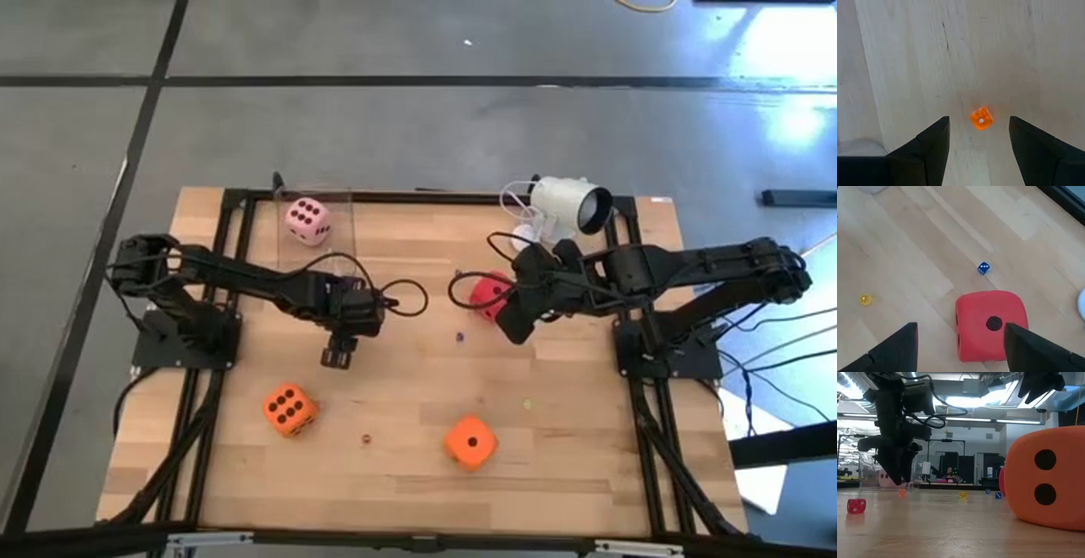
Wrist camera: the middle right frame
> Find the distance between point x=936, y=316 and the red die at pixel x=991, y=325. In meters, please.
That's roughly 0.107m.
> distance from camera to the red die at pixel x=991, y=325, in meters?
The depth is 0.274m.
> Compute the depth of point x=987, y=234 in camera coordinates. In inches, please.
Around 16.2in.
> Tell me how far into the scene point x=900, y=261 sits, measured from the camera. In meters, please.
The camera is 0.382m from point x=900, y=261.
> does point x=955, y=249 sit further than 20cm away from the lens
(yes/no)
Yes.
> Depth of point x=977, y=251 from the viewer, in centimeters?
Point x=977, y=251 sits about 39.9cm away.
